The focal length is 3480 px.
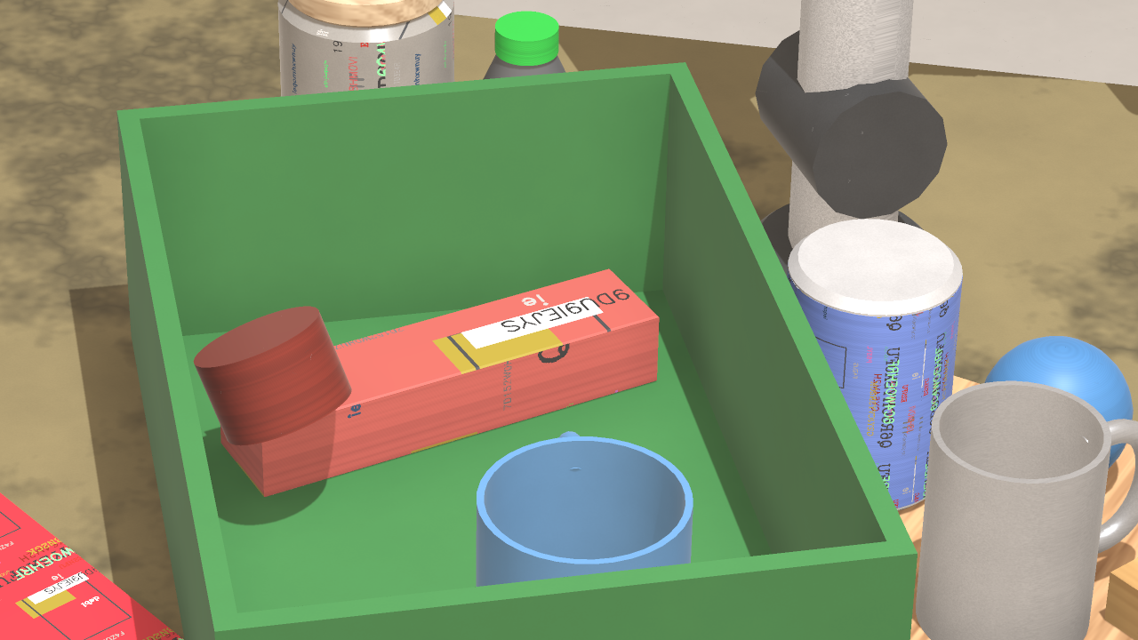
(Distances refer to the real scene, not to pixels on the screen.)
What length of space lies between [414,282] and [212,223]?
0.333 feet

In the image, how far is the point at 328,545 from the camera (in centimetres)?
147.8

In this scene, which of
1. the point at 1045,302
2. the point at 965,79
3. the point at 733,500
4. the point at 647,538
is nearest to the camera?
the point at 647,538

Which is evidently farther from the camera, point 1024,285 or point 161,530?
point 1024,285

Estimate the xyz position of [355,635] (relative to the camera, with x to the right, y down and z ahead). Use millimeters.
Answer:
(-77, 113, 1253)

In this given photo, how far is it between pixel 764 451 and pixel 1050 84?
43.6 centimetres

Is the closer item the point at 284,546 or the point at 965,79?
the point at 284,546

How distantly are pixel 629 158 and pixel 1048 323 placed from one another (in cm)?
21.4

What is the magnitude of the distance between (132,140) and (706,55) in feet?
1.39

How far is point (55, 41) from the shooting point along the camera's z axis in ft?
6.09

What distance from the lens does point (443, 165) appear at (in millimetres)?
1590

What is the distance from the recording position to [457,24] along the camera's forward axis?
187.9 cm

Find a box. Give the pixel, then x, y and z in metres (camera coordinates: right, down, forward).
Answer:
[468,378], at (-0.044, 0.026, 1.529)

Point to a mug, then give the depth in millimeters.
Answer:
(1017, 528), 1382 millimeters

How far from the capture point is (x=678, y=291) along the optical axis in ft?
5.30

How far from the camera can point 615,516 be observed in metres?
1.41

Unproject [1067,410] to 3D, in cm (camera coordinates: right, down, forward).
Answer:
(20.4, 3.7, 142.4)

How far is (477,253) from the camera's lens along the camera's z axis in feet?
5.31

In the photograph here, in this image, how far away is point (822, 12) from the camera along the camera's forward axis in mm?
1545
